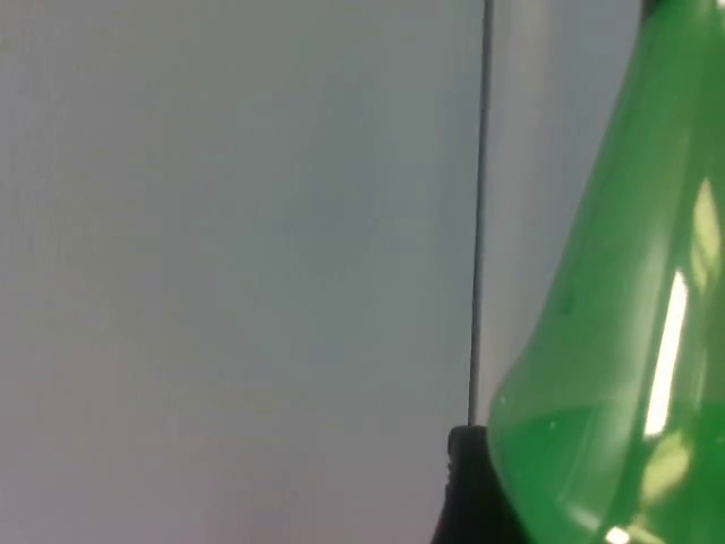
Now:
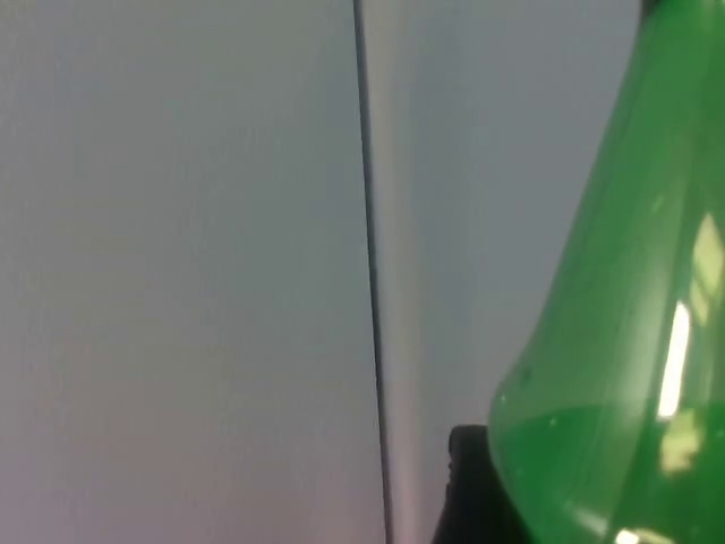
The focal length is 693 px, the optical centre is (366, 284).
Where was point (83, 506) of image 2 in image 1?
out of view
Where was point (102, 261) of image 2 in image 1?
out of view
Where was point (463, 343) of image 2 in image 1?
out of view
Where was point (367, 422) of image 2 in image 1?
out of view
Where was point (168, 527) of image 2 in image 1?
out of view
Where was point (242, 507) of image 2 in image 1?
out of view
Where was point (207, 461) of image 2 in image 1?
out of view
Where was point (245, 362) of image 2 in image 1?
out of view
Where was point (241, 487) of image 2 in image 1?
out of view
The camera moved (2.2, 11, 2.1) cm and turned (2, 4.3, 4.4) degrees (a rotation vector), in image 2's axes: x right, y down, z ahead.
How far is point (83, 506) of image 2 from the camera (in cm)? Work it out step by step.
Same point in image 1: out of view, so can't triangulate
Depth by eye ≈ 21.6 cm
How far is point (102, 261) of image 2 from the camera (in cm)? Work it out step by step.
Same point in image 1: out of view, so can't triangulate
Depth by eye ≈ 20.3 cm
